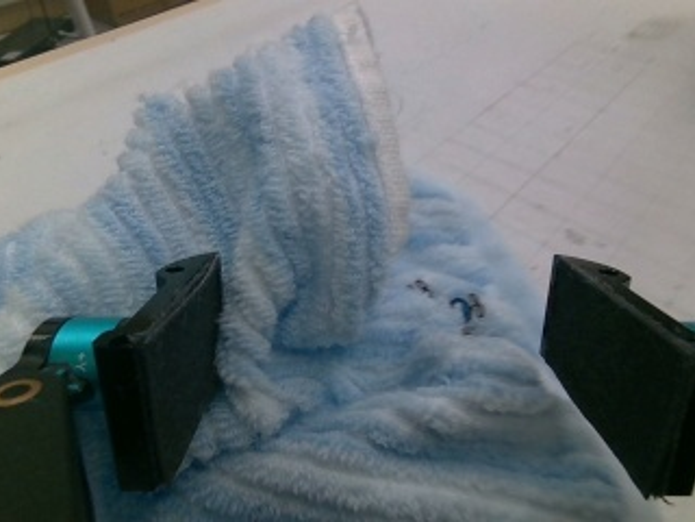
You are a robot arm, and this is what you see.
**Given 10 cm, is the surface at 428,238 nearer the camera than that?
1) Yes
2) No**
2

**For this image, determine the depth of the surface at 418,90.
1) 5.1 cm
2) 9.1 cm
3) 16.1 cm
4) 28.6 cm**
4

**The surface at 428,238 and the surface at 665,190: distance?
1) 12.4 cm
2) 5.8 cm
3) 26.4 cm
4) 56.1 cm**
1

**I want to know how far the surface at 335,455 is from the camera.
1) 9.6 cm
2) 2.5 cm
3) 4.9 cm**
1

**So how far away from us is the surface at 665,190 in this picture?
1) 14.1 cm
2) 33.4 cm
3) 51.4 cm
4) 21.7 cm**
4

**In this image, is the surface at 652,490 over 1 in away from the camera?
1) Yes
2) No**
1

